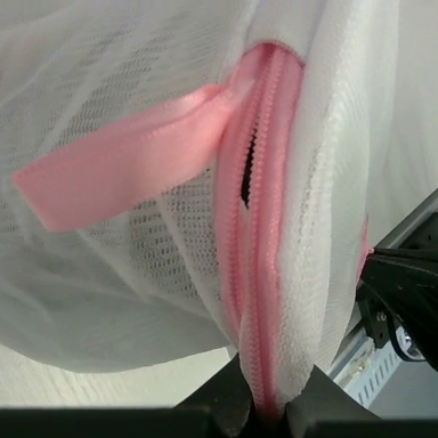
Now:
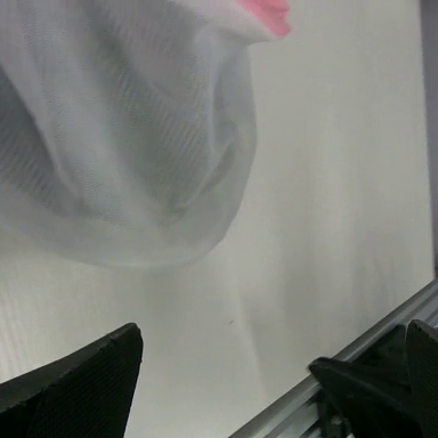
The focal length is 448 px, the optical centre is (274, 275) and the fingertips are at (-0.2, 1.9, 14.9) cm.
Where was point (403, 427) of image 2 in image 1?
out of view
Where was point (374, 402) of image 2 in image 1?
[427, 288]
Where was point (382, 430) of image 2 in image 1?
out of view
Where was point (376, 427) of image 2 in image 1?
[434, 317]
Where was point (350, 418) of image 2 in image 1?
[402, 313]
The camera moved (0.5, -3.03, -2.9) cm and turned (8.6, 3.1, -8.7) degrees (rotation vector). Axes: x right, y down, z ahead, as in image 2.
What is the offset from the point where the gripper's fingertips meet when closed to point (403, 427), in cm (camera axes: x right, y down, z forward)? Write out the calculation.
Match in image 1: out of view, so can't triangulate
Depth ≈ 26.1 cm
Right of the camera = (x − centre x) × depth ÷ focal length = (403 − 274) × 26.1 ÷ 448 = 7.5 cm
Down from the camera = (y − centre y) × depth ÷ focal length = (427 − 275) × 26.1 ÷ 448 = 8.9 cm
From the fingertips = (right, down, depth) − fingertips = (7.5, 8.9, 26.1) − (-0.2, 1.9, 14.9) = (7.7, 7.0, 11.2) cm
Would closing now pinch that exact spot? no
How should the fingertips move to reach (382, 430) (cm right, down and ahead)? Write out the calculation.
Match in image 1: out of view, so can't triangulate
Depth ≈ 27.1 cm
Right of the camera = (x − centre x) × depth ÷ focal length = (382 − 274) × 27.1 ÷ 448 = 6.5 cm
Down from the camera = (y − centre y) × depth ÷ focal length = (430 − 275) × 27.1 ÷ 448 = 9.4 cm
From the fingertips = (right, down, depth) − fingertips = (6.5, 9.4, 27.1) − (-0.2, 1.9, 14.9) = (6.7, 7.5, 12.2) cm
Would closing now pinch that exact spot? no
